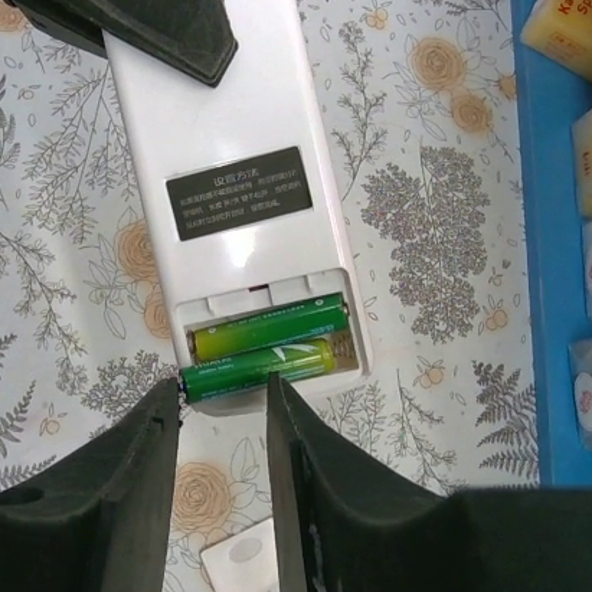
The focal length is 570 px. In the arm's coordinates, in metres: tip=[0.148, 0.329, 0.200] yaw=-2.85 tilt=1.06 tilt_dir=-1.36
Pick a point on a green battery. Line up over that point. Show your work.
Green battery: pixel (308, 319)
Spot straight below the gripper: (221, 390)
Offset right in the picture: about 0.023 m
Offset up in the picture: about 0.019 m
Picture right, in the arm's axes = (cos(yaw), sin(yaw)) = (cos(-2.85), sin(-2.85)) = (-0.958, -0.287)
Picture up, in the arm's axes = (-sin(yaw), cos(yaw)) = (0.287, -0.958)
Move = offset right * picture right + offset up * picture up = 0.023 * (-0.958, -0.287) + 0.019 * (0.287, -0.958) = (-0.017, -0.025) m
New position = tip + move = (0.148, 0.329) + (-0.017, -0.025) = (0.131, 0.304) m
Length of the move = sqrt((-0.017)^2 + (-0.025)^2) = 0.030 m
Lined up before the move (within 0.02 m)? 0.030 >= 0.02, so no
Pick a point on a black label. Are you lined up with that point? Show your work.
Black label: pixel (264, 187)
Spot straight below the gripper: (221, 390)
Offset right in the picture: about 0.010 m
Offset up in the picture: about 0.053 m
Picture right, in the arm's axes = (cos(yaw), sin(yaw)) = (cos(-2.85), sin(-2.85)) = (-0.958, -0.287)
Picture up, in the arm's axes = (-sin(yaw), cos(yaw)) = (0.287, -0.958)
Move = offset right * picture right + offset up * picture up = 0.010 * (-0.958, -0.287) + 0.053 * (0.287, -0.958) = (0.006, -0.054) m
New position = tip + move = (0.148, 0.329) + (0.006, -0.054) = (0.154, 0.275) m
Length of the move = sqrt(0.006^2 + (-0.054)^2) = 0.054 m
Lined up (within 0.02 m)? 0.054 >= 0.02, so no
